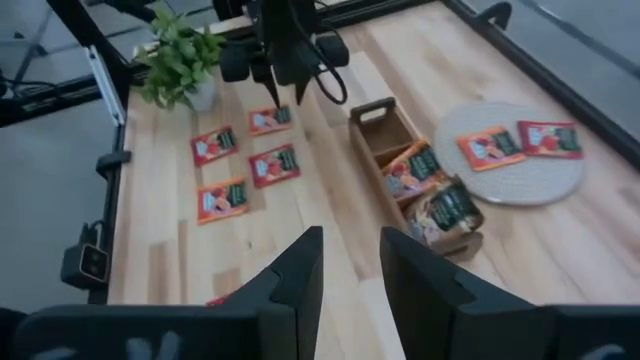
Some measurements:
Prompt: how far sideways is the wooden tray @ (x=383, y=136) from the tool tip
Measure in m.
Response: right: 0.087

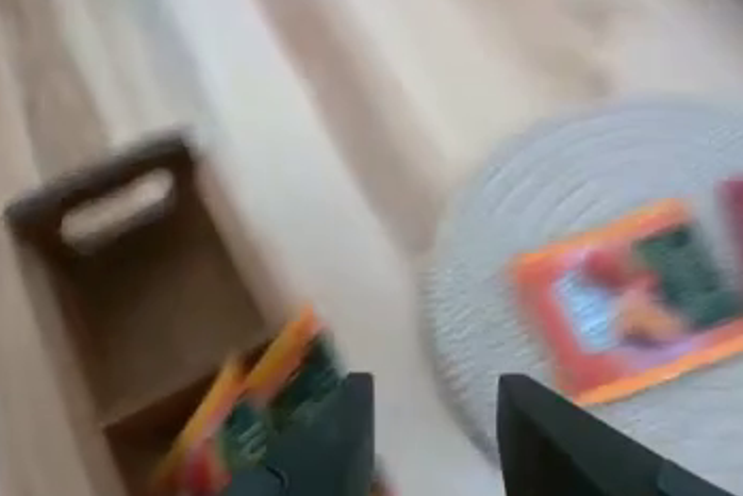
Prompt: how far sideways is the wooden tray @ (x=116, y=228) from the tool tip
Measure in m.
Response: left: 0.109

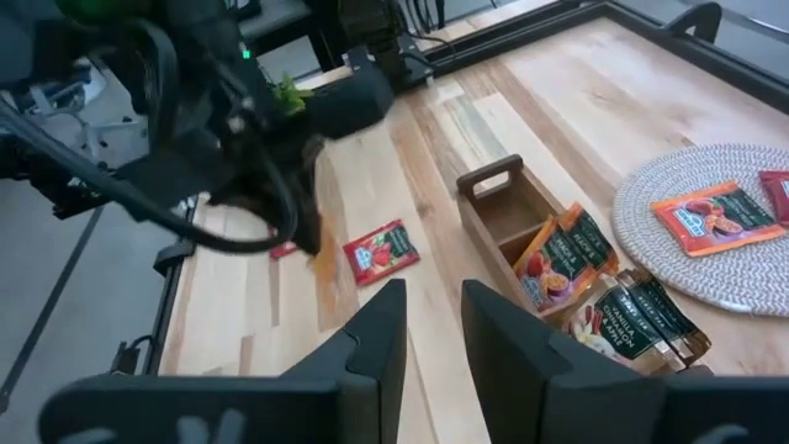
Prompt: how far sideways is the square red tea sachet @ (x=382, y=252) from the tool tip
Measure in m.
Response: left: 0.026

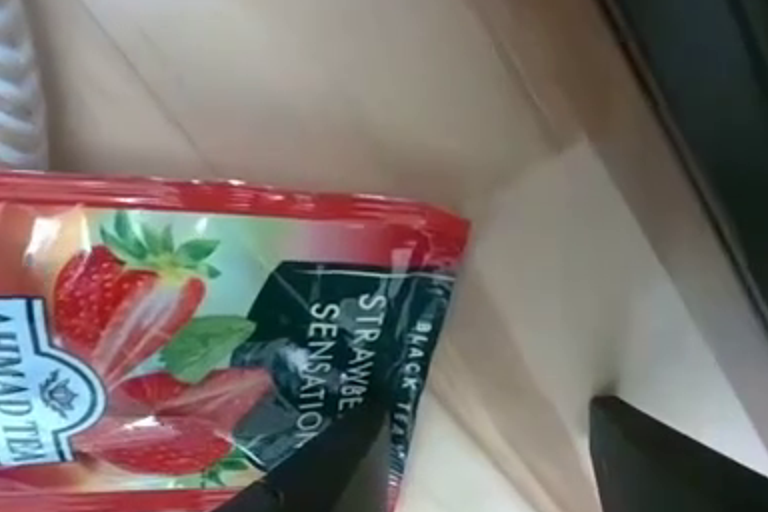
Prompt: how far sideways is the strawberry tea sachet from the tool tip
Measure in m.
Response: left: 0.048

